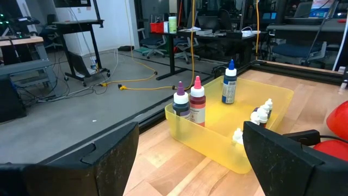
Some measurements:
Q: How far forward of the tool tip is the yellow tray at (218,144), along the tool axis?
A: 15.3 cm.
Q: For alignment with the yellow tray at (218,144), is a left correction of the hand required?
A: No.
